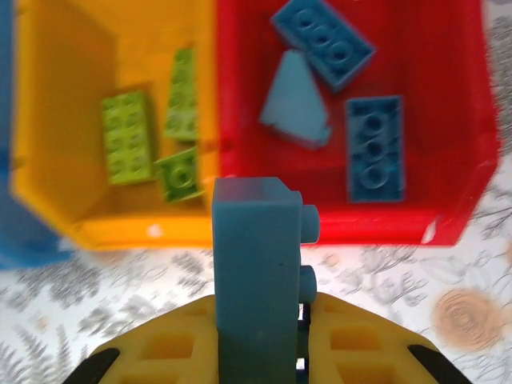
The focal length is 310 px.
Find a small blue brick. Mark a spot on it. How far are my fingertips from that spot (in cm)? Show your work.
Where the fingertips would meet: pixel (262, 310), depth ≈ 9.3 cm
Small blue brick: pixel (310, 24), depth ≈ 19.8 cm
Ahead = object depth − fingertip depth = 19.8 − 9.3 = 10.5 cm
Right of the fingertips ≈ 3.2 cm
Down from the fingertips ≈ -14.3 cm
Distance = √(ahead² + right² + down²) = √(10.5² + 3.2² + (-14.3)²) = 18.0 cm
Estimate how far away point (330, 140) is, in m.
0.21
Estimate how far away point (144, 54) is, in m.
0.25
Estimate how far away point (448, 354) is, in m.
0.20
